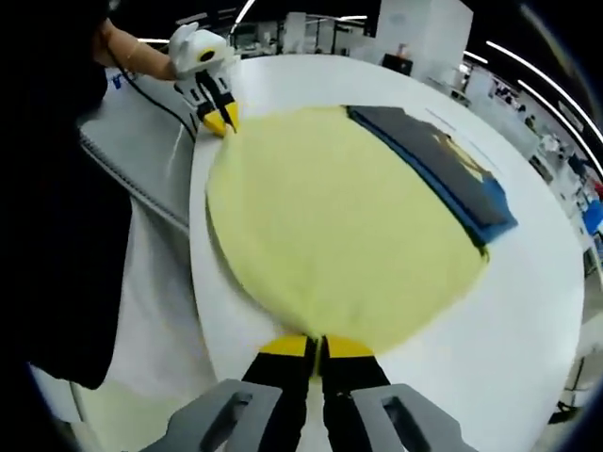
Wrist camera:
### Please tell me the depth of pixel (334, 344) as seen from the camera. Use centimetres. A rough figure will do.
9 cm or so.

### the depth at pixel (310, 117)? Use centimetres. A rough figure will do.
Somewhere near 28 cm.

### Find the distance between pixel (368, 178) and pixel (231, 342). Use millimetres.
~201 mm

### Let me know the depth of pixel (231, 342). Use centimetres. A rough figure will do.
Depth: 11 cm.

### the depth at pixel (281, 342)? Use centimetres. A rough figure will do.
Looks like 10 cm.

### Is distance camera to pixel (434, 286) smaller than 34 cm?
Yes.

